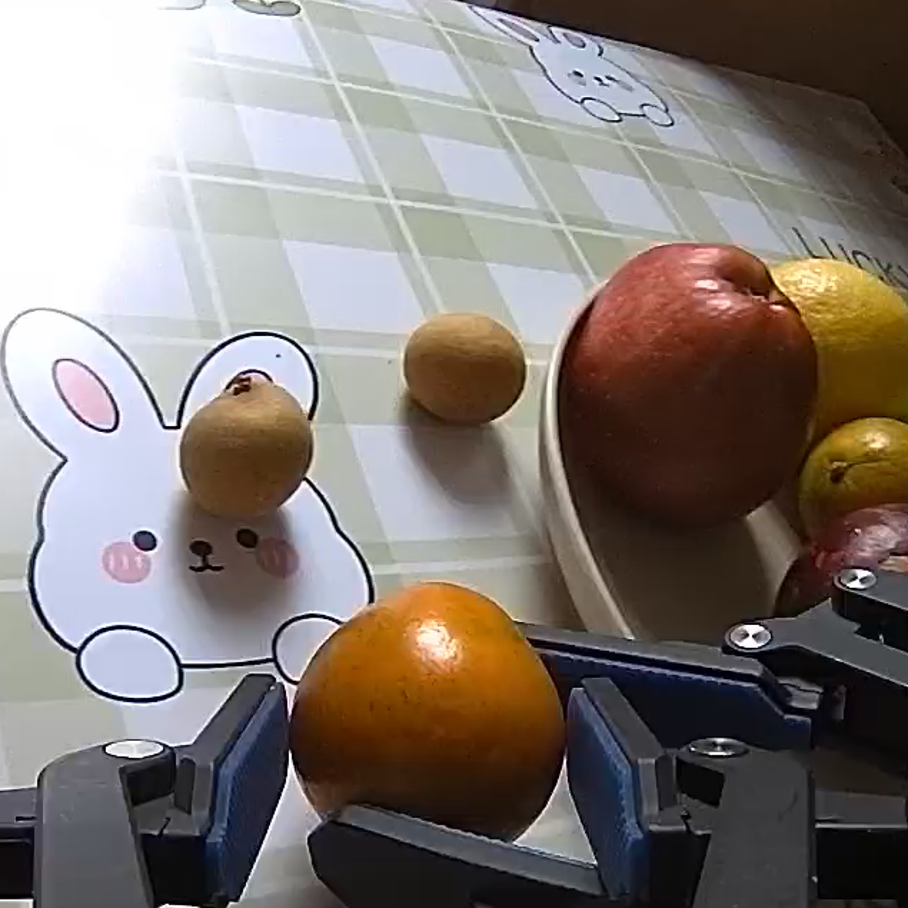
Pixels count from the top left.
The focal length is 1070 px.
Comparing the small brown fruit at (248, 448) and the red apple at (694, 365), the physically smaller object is the small brown fruit.
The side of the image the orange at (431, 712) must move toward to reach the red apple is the right.
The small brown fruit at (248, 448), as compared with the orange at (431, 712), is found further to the left in the image.
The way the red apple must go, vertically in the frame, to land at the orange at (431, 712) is down.
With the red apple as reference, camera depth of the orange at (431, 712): closer.
